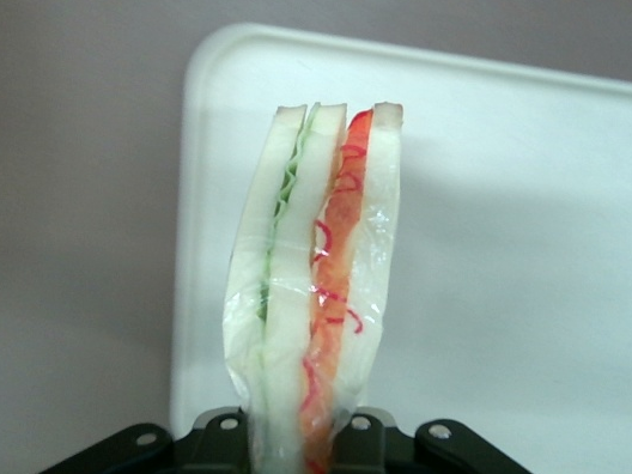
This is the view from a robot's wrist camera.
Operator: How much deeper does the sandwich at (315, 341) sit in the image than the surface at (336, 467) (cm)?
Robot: approximately 3.7 centimeters
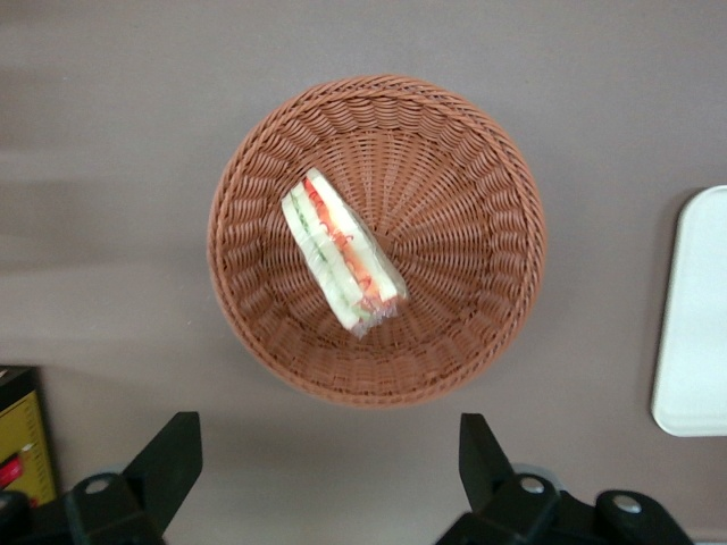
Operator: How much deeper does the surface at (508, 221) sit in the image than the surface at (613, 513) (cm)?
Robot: approximately 30.3 centimeters
